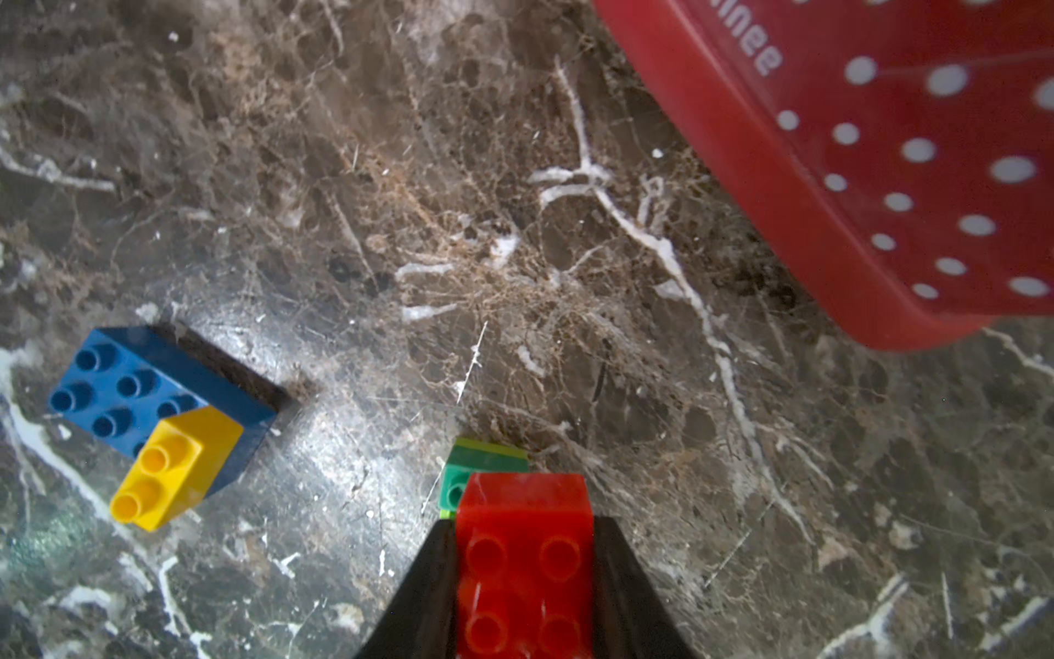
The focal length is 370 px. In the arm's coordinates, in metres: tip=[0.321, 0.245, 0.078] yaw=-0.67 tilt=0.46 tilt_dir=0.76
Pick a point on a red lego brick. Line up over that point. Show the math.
Red lego brick: pixel (525, 559)
Going straight down, the gripper lands at: (528, 538)
Gap right in the picture: about -0.002 m
Gap up in the picture: about 0.002 m
Picture right, in the arm's axes = (cos(yaw), sin(yaw)) = (cos(-0.67), sin(-0.67)) = (0.784, -0.621)
Picture up, in the arm's axes = (-sin(yaw), cos(yaw)) = (0.621, 0.784)
Move = gap right * picture right + gap up * picture up = -0.002 * (0.784, -0.621) + 0.002 * (0.621, 0.784) = (0.000, 0.003) m
Target = tip + move = (0.321, 0.245) + (0.000, 0.003) = (0.321, 0.248) m
Length of the move = sqrt(0.000^2 + 0.003^2) = 0.003 m
Lined up already (within 0.02 m)? 0.003 < 0.02, so yes
